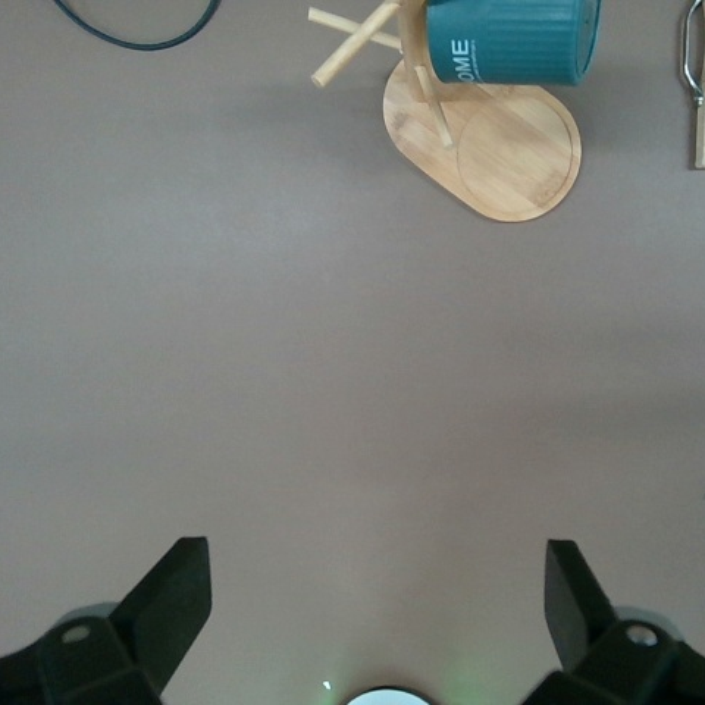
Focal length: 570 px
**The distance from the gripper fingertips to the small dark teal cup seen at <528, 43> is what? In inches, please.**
13.3 in.

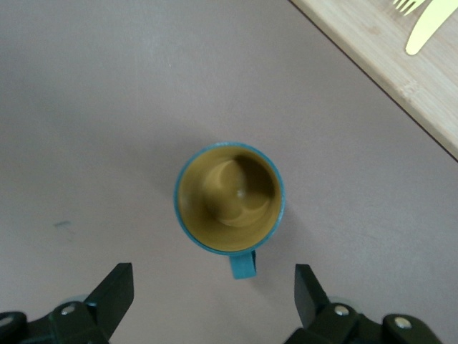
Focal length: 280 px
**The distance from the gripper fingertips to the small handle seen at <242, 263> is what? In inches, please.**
2.0 in.

